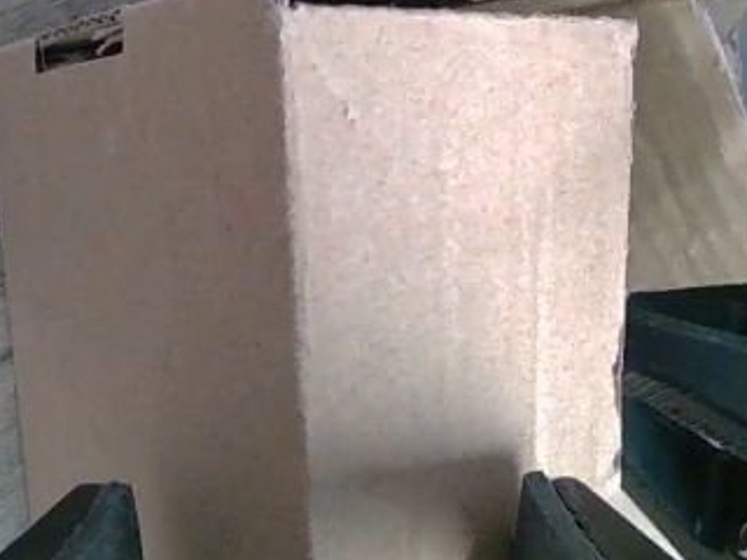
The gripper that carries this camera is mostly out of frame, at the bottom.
### Give the two-axis move, ignoring depth, that centers the gripper on the box at pixel (325,234). (Unit: mm) No need to be exact. Answer in a sentence.
Go 0 millimeters left and 37 millimeters up.

### i need the depth for the box at pixel (325,234)
(Unit: mm) No need to be exact. Tell me briefly.
Maybe 77 millimeters.

